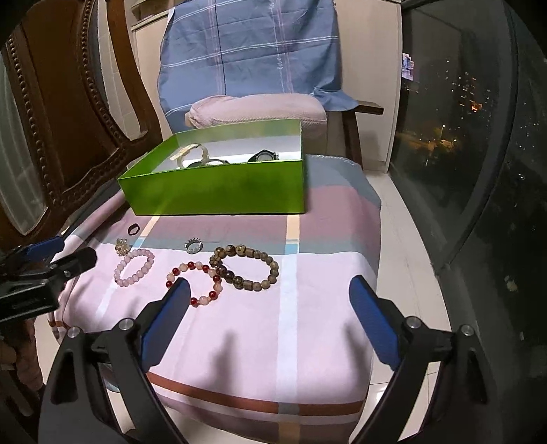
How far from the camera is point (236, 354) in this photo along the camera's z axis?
5.74 inches

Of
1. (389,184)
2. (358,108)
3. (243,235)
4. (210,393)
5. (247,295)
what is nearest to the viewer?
(210,393)

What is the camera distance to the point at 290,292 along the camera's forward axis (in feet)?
0.614

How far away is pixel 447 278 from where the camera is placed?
551 mm

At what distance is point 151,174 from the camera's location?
0.817 ft

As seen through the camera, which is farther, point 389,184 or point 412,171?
point 389,184

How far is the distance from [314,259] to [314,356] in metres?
0.098

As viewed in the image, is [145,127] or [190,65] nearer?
[145,127]

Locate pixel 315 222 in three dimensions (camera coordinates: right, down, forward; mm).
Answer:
(50, 1, 256)

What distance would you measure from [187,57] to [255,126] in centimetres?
89.2

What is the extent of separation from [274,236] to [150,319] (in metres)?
0.184

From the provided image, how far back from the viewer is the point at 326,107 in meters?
0.794

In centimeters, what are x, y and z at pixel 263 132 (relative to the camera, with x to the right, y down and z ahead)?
(-1.9, -17.6, 39.6)

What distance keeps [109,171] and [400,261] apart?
0.907 m

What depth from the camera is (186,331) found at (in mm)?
161

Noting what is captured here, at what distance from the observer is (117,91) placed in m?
0.841

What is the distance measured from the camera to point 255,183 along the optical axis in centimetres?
24.6
